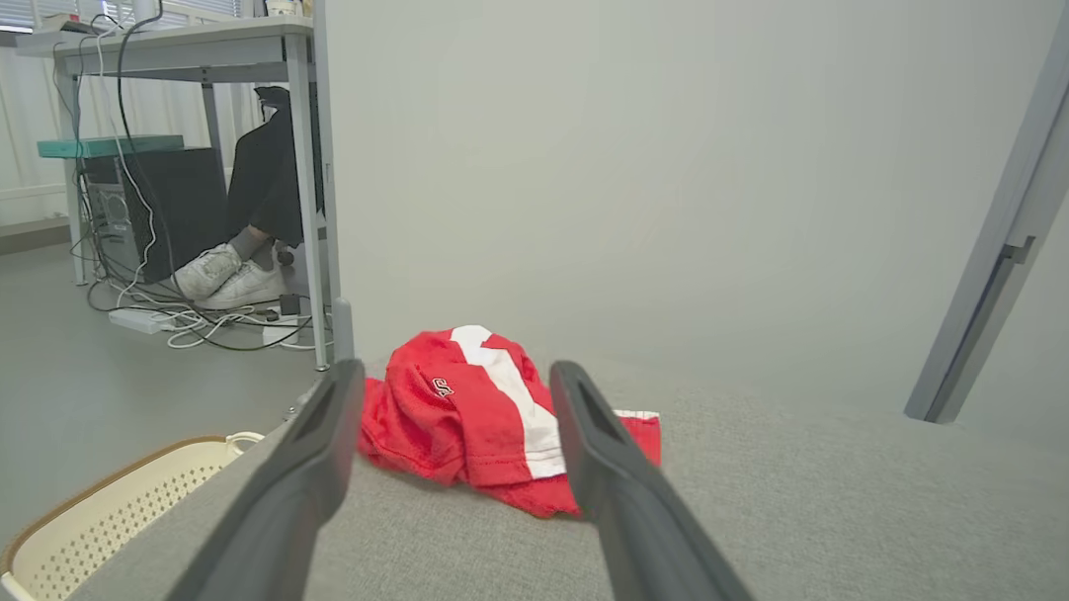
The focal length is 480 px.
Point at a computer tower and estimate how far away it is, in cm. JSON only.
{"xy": [180, 179], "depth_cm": 175.2}
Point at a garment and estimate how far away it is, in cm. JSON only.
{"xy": [456, 408], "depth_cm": 31.2}
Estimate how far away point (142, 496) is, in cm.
66.6
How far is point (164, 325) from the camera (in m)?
1.433
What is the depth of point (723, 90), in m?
0.625
